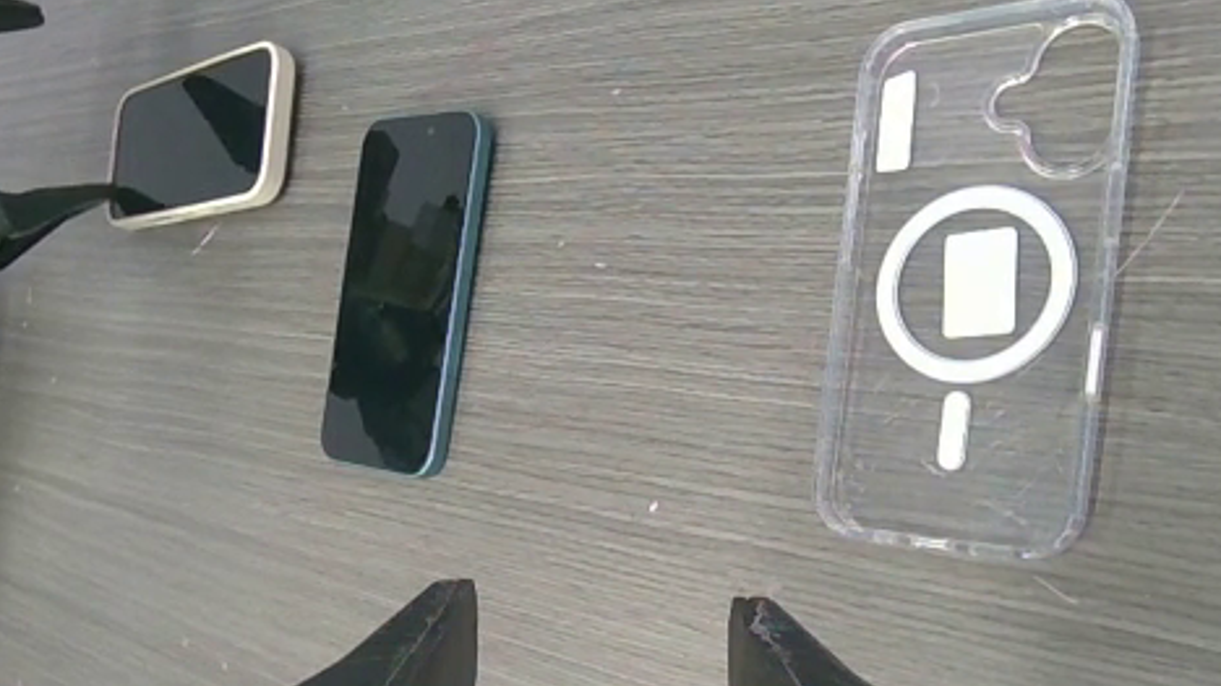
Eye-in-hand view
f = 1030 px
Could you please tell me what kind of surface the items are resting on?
A grey wood-grain surface
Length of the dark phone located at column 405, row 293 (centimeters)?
14.3cm, roughly.
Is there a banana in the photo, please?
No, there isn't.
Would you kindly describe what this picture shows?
Two phones with dark screens and a clear phone case with a white ring lie on a flat surface, with dark gripper fingers visible at the bottom edge.
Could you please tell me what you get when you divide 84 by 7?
Dividing 84 by 7 gives 12.
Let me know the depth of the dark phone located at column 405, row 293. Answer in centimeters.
About 41.4cm from the camera.
